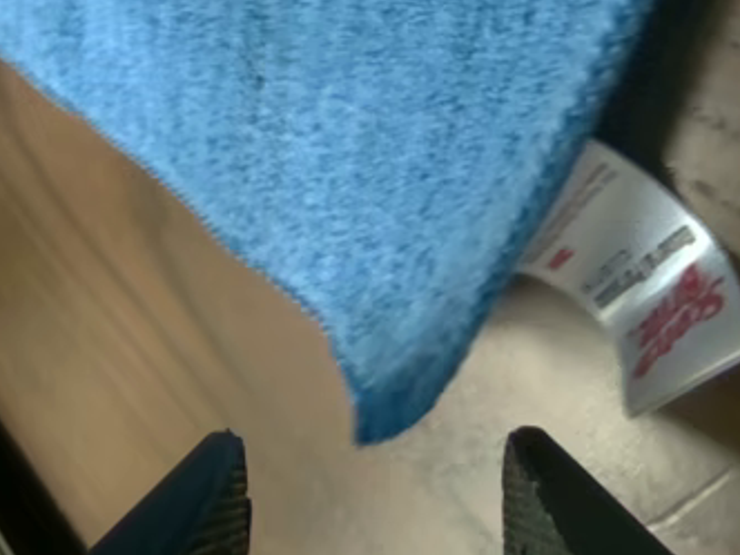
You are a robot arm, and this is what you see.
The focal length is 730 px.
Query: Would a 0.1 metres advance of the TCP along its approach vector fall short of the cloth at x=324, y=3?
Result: no
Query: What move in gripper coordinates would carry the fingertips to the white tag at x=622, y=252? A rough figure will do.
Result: 3 centimetres to the right, then 3 centimetres up, then 2 centimetres forward
